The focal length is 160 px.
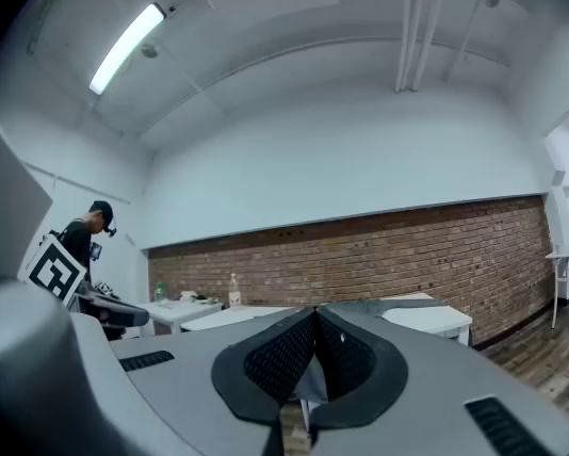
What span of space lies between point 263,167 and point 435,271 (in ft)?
5.795

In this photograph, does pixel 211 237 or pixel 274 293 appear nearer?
pixel 274 293

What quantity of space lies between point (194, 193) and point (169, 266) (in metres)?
1.033

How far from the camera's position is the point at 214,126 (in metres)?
1.964

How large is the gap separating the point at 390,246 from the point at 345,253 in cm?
37.0

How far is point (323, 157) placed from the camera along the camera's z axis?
51.35 inches

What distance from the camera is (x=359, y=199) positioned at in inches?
44.37

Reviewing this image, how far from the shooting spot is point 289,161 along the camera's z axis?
1.418 meters

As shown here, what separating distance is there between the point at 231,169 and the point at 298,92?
1.192m

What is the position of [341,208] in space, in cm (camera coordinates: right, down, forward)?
(43.1, -15.3, 116.7)

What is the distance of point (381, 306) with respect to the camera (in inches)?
31.38

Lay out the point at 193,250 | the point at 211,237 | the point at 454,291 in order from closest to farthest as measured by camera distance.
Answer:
the point at 454,291 → the point at 211,237 → the point at 193,250

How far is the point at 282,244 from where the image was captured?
143.5 centimetres

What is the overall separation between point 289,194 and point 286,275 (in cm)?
69.4

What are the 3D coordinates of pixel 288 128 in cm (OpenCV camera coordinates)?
(0.9, -101.4, 150.5)

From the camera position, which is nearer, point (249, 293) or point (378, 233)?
point (378, 233)

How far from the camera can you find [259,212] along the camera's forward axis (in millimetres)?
1424

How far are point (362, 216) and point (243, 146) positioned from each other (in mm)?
1431

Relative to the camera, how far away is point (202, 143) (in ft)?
6.474

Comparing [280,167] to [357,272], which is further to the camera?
[280,167]

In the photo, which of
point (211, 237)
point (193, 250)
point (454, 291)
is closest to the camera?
point (454, 291)

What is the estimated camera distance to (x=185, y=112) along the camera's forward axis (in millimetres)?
1971

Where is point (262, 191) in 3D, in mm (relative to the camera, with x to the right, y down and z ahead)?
(-201, -331, 1456)
